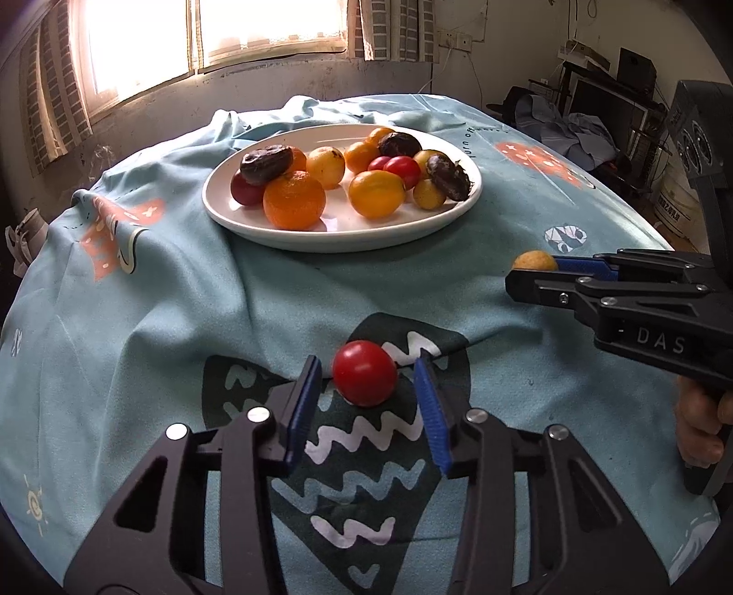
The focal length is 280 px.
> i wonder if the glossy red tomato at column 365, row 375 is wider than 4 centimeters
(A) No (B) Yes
A
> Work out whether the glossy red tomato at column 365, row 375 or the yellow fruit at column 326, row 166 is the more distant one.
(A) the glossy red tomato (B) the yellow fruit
B
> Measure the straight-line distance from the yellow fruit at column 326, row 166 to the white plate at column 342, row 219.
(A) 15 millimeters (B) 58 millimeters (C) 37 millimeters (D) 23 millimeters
B
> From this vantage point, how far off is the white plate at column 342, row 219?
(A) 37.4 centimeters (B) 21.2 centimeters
B
